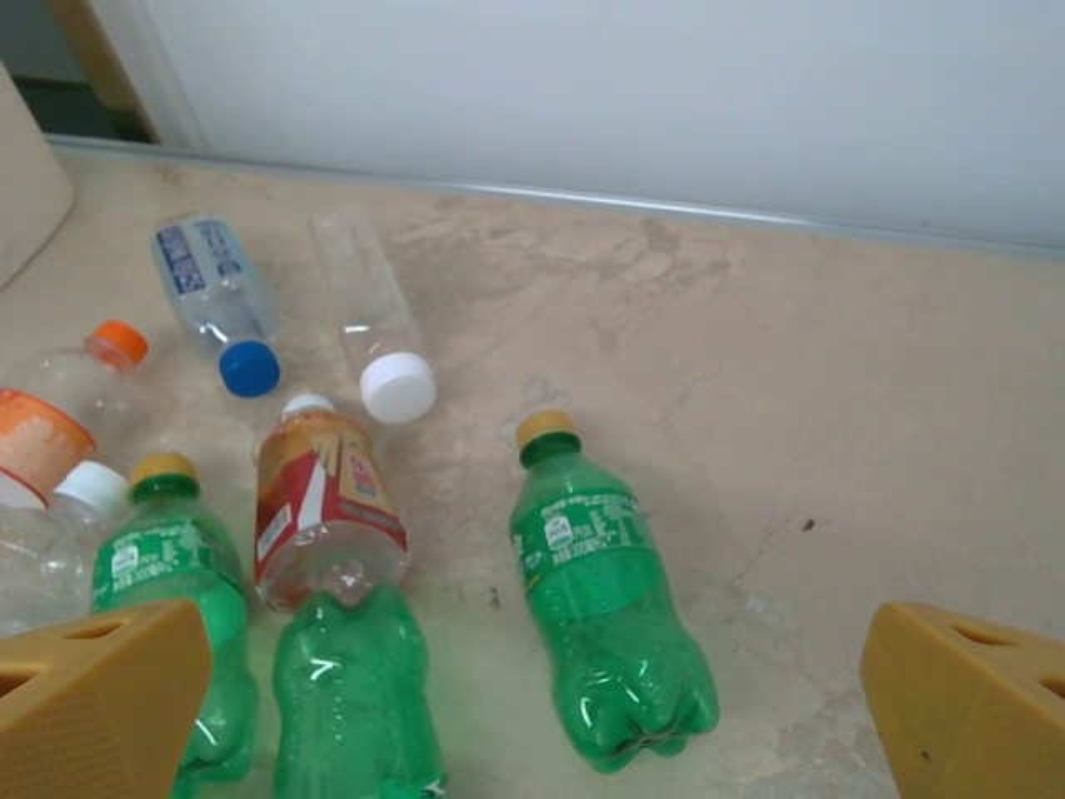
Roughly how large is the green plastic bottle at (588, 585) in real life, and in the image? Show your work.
Actual span ≈ 15.7 cm
Endpoints: (520, 426), (661, 755)
Span in pixels = √((661 − 520)² + (755 − 426)²) = 358 px
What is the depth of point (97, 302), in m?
0.488
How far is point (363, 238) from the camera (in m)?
0.408
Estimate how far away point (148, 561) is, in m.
0.273
